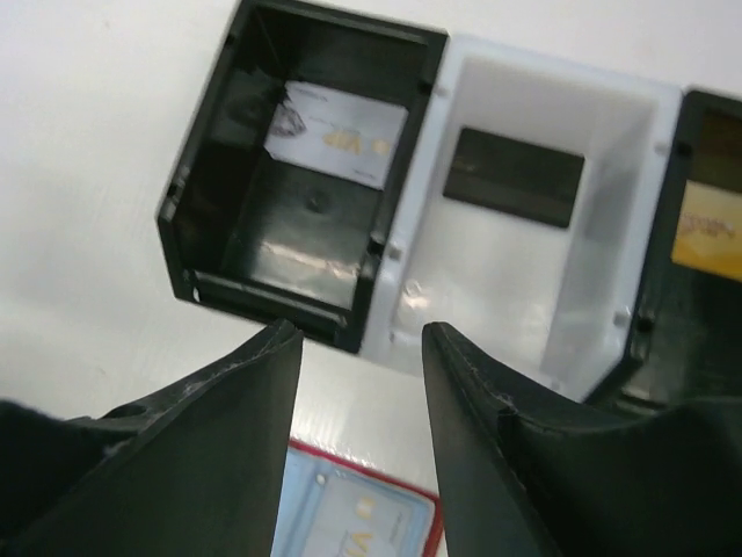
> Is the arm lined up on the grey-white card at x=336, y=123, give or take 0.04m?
No
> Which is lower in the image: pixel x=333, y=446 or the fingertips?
Pixel x=333, y=446
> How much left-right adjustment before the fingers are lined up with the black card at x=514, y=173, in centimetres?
right 10.1
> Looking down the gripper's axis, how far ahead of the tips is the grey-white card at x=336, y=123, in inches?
8.0
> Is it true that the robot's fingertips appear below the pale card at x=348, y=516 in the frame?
No
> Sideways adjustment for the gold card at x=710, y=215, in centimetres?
right 22.4
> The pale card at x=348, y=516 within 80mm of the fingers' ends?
No
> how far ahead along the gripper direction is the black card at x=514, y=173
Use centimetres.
17.0
